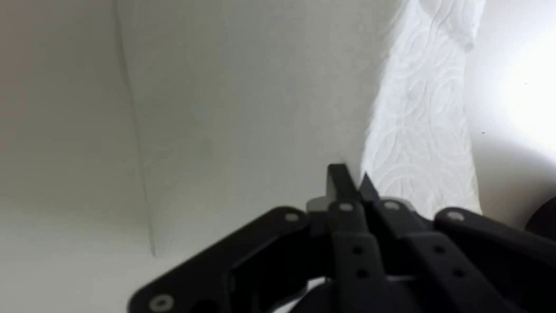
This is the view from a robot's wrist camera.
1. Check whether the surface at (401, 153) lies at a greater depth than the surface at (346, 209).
Yes.
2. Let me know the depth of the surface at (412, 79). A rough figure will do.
0.22 metres.
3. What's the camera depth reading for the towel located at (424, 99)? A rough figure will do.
0.23 metres.
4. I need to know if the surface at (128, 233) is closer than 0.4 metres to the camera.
Yes.
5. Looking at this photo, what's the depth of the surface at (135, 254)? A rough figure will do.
0.23 metres.
